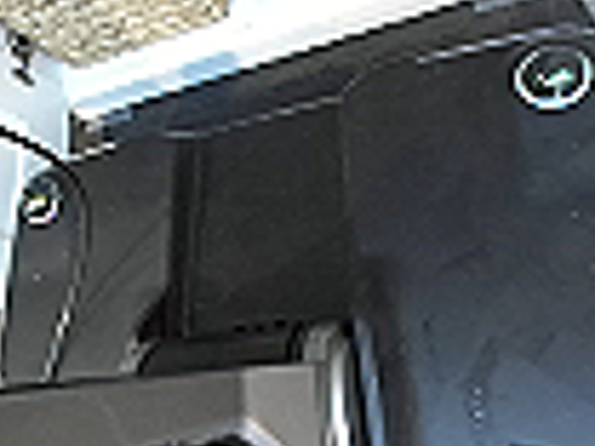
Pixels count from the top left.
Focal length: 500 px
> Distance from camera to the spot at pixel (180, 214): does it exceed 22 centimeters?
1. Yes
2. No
1
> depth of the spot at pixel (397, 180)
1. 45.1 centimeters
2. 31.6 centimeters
1
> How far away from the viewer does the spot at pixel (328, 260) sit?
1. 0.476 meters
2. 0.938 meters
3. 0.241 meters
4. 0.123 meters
1
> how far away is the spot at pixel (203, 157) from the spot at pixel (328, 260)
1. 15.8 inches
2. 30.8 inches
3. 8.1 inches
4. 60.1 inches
3
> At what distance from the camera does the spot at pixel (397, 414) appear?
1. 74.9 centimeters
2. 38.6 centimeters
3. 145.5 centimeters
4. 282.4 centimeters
2
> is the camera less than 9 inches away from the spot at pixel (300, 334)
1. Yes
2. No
2
